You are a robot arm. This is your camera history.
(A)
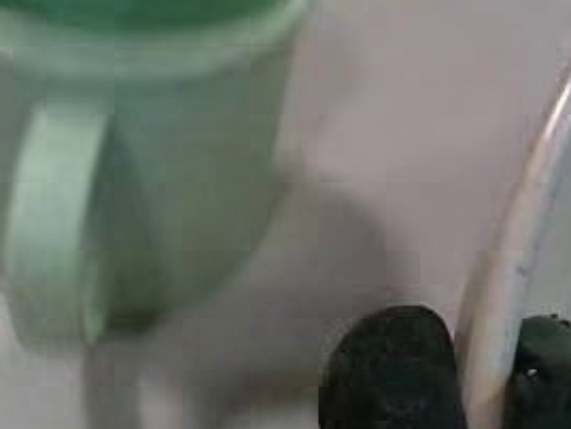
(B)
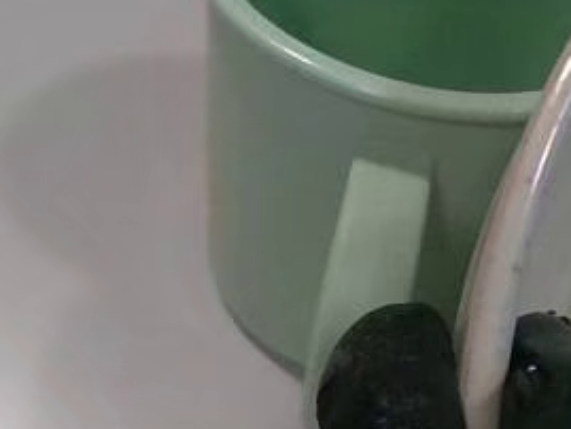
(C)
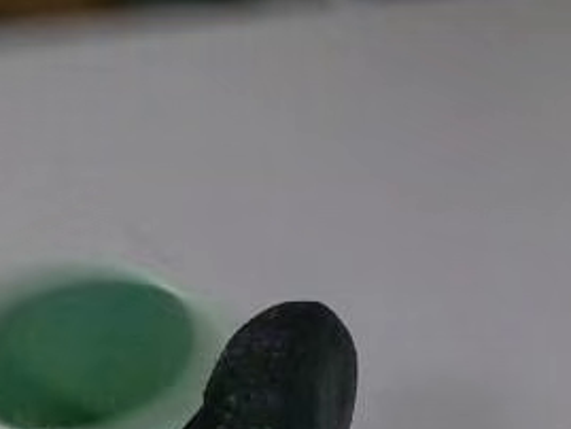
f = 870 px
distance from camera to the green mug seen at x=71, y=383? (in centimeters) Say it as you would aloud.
thirty centimetres
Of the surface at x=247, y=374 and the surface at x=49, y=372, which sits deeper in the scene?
the surface at x=49, y=372
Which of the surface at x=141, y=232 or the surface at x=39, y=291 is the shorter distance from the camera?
the surface at x=39, y=291
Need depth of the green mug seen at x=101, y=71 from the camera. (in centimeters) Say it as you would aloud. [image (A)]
eighteen centimetres
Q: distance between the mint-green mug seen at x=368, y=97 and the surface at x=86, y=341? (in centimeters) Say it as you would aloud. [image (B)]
nine centimetres
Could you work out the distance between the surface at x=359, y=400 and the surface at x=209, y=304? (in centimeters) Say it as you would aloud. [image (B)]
fourteen centimetres
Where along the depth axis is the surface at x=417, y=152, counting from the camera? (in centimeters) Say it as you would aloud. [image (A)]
twenty-nine centimetres
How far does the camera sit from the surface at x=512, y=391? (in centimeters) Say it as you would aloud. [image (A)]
seven centimetres
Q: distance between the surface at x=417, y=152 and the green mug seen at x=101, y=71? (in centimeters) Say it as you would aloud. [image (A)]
fourteen centimetres
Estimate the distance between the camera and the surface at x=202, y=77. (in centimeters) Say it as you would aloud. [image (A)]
nineteen centimetres
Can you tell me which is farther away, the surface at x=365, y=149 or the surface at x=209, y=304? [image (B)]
the surface at x=209, y=304
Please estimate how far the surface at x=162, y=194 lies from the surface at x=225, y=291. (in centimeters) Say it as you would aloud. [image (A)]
four centimetres
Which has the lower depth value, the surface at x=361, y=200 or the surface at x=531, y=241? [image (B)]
the surface at x=531, y=241
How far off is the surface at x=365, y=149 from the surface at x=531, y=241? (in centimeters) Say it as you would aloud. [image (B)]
seven centimetres
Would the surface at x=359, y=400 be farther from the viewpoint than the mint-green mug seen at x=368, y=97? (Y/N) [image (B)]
N
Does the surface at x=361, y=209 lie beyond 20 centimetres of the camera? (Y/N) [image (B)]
N
